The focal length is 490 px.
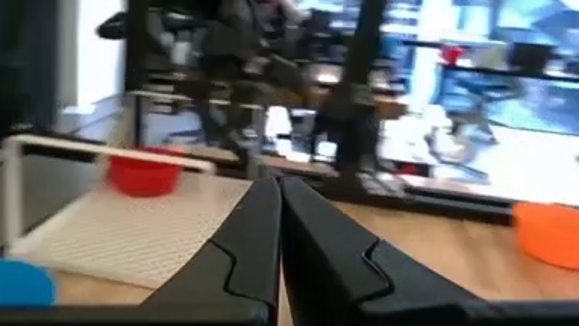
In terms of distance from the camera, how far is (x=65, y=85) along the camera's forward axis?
3.946 metres

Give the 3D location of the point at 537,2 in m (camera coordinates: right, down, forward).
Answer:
(2.179, -1.424, 4.449)

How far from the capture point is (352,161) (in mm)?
805

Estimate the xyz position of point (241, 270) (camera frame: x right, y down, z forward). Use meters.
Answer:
(-0.007, 0.014, 0.067)

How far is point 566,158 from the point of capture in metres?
4.647

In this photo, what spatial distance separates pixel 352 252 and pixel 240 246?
0.054 ft

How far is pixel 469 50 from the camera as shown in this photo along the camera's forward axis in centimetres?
455.0

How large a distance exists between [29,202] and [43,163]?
17.6 centimetres

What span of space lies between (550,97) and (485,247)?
4.507m

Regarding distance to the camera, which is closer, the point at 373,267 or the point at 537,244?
the point at 373,267

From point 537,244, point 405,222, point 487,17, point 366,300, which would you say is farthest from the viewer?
point 487,17

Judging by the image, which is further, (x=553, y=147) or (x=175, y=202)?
(x=553, y=147)

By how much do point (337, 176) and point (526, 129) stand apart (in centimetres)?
447.3

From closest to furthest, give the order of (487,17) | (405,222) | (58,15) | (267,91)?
(267,91), (405,222), (58,15), (487,17)

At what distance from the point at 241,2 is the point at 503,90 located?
456.4 centimetres

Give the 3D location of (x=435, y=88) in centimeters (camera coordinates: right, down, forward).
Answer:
(135.9, -70.4, 473.2)

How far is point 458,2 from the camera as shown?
4530mm

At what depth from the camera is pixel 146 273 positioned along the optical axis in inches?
20.60

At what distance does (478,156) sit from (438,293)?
4515 millimetres

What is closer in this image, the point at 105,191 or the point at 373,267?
the point at 373,267

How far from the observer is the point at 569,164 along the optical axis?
4.548 meters

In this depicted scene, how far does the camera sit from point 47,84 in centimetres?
376.8

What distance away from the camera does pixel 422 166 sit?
2500 mm
